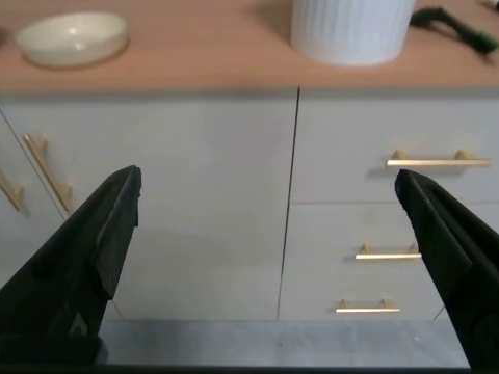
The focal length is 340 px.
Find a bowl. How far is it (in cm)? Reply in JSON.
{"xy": [58, 35], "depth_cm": 40.2}
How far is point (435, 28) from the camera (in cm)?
42.4
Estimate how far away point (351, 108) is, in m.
0.389
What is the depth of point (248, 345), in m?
0.867
